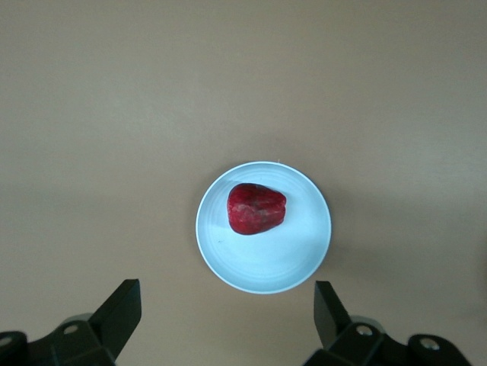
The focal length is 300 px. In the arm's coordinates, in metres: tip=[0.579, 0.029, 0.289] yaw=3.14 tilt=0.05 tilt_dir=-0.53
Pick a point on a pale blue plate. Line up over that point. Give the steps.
Pale blue plate: pixel (269, 262)
Going straight down, the gripper lands at: (246, 225)
Offset right in the picture: about 0.031 m
Offset up in the picture: about -0.073 m
Picture right, in the arm's axes = (cos(yaw), sin(yaw)) = (cos(3.14), sin(3.14)) = (-1.000, 0.002)
Picture up, in the arm's axes = (-sin(yaw), cos(yaw)) = (-0.002, -1.000)
Move = offset right * picture right + offset up * picture up = 0.031 * (-1.000, 0.002) + (-0.073) * (-0.002, -1.000) = (-0.031, 0.073) m
New position = tip + move = (0.579, 0.029) + (-0.031, 0.073) = (0.548, 0.102) m
Length of the move = sqrt((-0.031)^2 + 0.073^2) = 0.079 m
Already lined up (within 0.02 m)? 0.079 >= 0.02, so no
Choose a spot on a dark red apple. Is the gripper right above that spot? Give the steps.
Dark red apple: pixel (256, 207)
Going straight down, the gripper lands at: (246, 225)
Offset right in the picture: about 0.013 m
Offset up in the picture: about 0.024 m
Picture right, in the arm's axes = (cos(yaw), sin(yaw)) = (cos(3.14), sin(3.14)) = (-1.000, 0.002)
Picture up, in the arm's axes = (-sin(yaw), cos(yaw)) = (-0.002, -1.000)
Move = offset right * picture right + offset up * picture up = 0.013 * (-1.000, 0.002) + 0.024 * (-0.002, -1.000) = (-0.013, -0.024) m
New position = tip + move = (0.579, 0.029) + (-0.013, -0.024) = (0.566, 0.005) m
Length of the move = sqrt((-0.013)^2 + (-0.024)^2) = 0.027 m
Lined up (within 0.02 m)? 0.027 >= 0.02, so no
